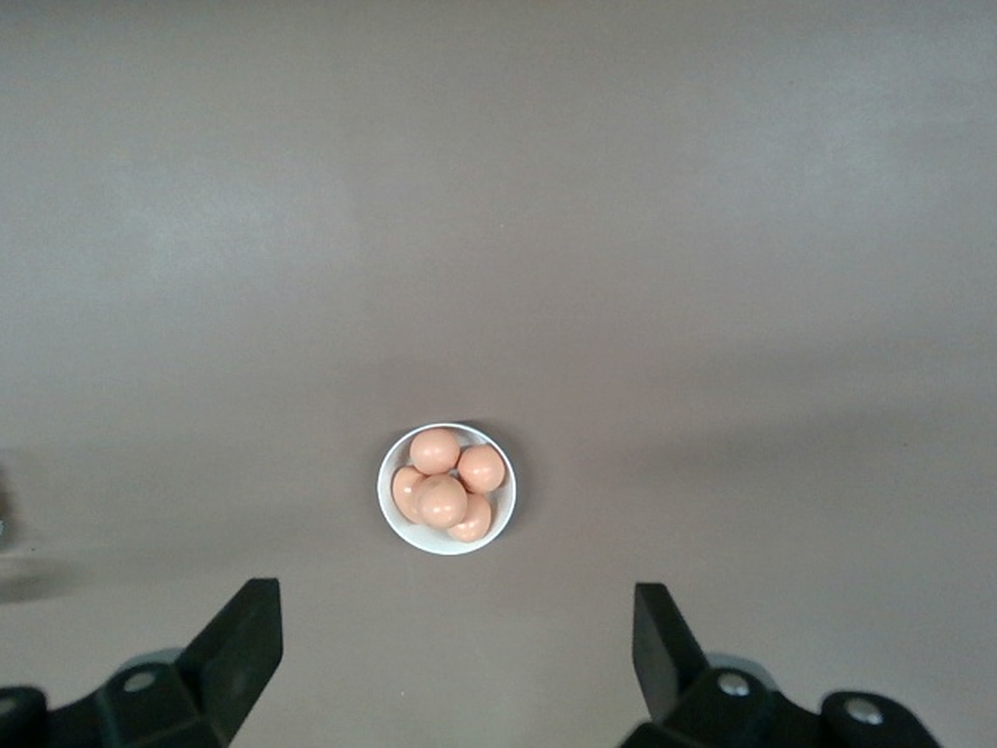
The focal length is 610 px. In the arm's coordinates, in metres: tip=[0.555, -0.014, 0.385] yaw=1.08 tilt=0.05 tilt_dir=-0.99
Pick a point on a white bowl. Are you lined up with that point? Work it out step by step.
White bowl: at (433, 541)
Where the gripper would land: (495, 375)
Gap right in the image ≈ -0.056 m
Gap up in the image ≈ -0.142 m
Image right, in the arm's axes = (cos(yaw), sin(yaw)) = (cos(1.08), sin(1.08)) = (0.471, 0.882)
Image up, in the arm's axes = (-sin(yaw), cos(yaw)) = (-0.882, 0.471)
Move = gap right * image right + gap up * image up = -0.056 * (0.471, 0.882) + (-0.142) * (-0.882, 0.471) = (0.099, -0.116) m
Target = tip + move = (0.555, -0.014) + (0.099, -0.116) = (0.654, -0.130) m
Length of the move = sqrt(0.099^2 + (-0.116)^2) = 0.153 m
Lined up (within 0.02 m)? 0.153 >= 0.02, so no
